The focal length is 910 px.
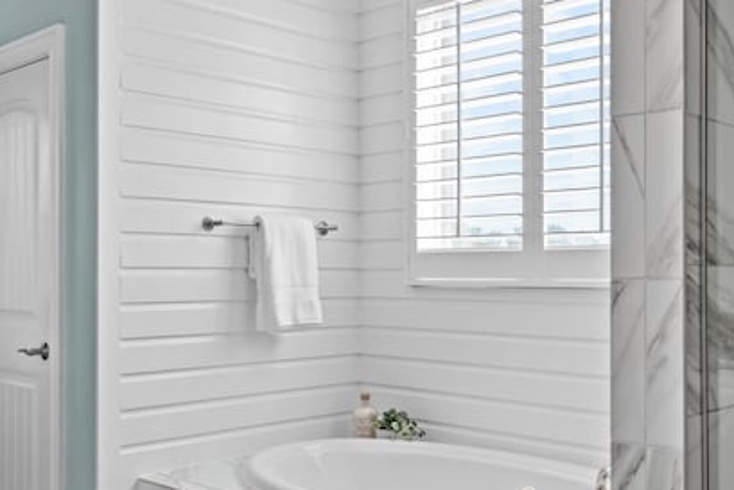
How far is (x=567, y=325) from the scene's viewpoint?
3.27 meters

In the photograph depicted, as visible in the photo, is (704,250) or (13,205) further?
(13,205)

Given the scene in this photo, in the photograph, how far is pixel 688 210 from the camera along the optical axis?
1.72 m

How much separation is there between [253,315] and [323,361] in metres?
0.45

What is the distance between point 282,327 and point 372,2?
1.52 m

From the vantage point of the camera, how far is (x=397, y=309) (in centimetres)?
386

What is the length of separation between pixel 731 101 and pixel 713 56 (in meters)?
0.09

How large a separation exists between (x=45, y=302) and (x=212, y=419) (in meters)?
0.76

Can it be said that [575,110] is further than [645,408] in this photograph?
Yes

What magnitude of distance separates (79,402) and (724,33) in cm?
239

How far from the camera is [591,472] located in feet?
10.1

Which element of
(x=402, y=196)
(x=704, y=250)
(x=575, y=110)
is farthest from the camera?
(x=402, y=196)

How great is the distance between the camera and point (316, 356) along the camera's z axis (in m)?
3.83

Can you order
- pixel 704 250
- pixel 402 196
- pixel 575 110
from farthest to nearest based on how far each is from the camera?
pixel 402 196 → pixel 575 110 → pixel 704 250

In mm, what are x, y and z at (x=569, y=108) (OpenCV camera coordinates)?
(721, -485, 3273)

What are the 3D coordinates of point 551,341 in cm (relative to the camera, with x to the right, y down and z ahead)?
(67, 35, 332)

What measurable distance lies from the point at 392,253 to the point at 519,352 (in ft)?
2.49

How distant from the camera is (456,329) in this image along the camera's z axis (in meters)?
3.64

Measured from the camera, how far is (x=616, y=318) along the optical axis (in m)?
1.81

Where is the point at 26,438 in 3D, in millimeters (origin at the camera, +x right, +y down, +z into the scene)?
(-1310, 745, 3447)

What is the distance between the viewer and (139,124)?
10.6 ft

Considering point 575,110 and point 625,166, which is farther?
point 575,110

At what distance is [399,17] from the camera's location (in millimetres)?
3900
